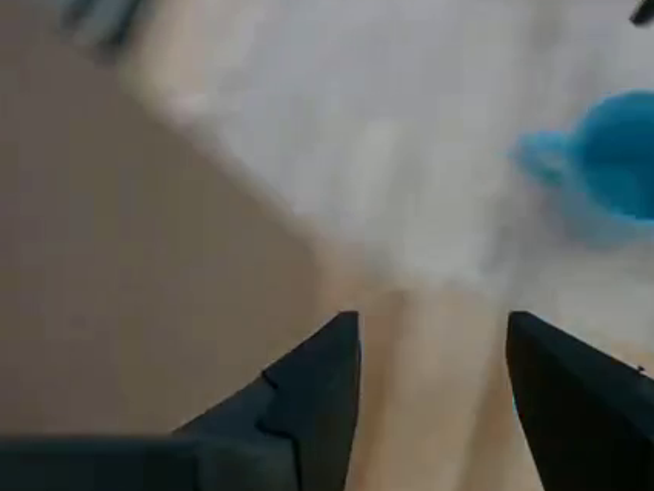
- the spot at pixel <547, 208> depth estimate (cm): 38.1
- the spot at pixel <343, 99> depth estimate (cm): 45.6
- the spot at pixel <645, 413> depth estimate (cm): 5.8
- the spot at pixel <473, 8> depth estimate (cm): 44.4
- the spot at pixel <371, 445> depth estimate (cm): 37.6
